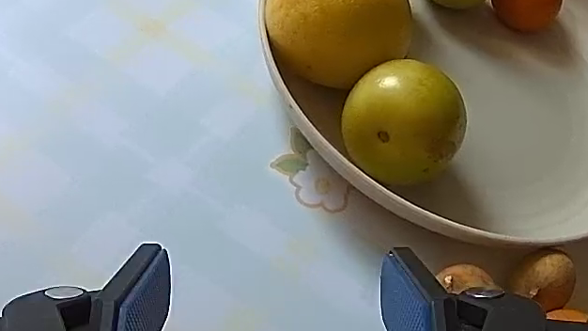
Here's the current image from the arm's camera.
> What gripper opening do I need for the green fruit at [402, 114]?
4.5 cm, roughly.
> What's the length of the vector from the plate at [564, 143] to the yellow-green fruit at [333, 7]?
Best guess: 13.4 cm.
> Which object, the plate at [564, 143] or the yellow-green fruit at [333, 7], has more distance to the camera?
It would be the plate.
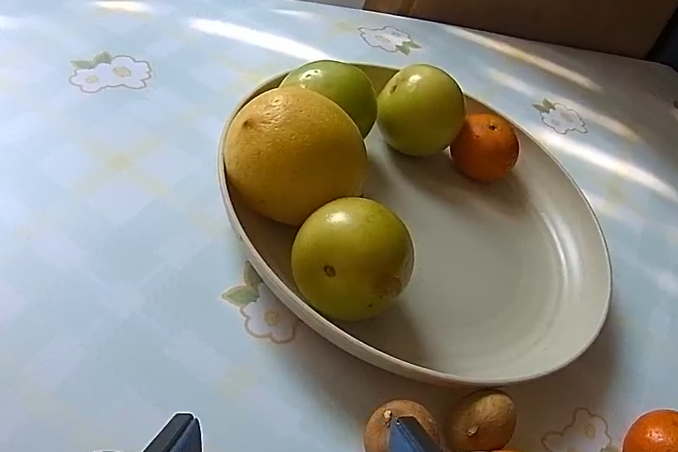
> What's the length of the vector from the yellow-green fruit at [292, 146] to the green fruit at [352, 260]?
Best guess: 5.1 cm.
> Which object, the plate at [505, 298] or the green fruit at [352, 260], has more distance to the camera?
It would be the plate.
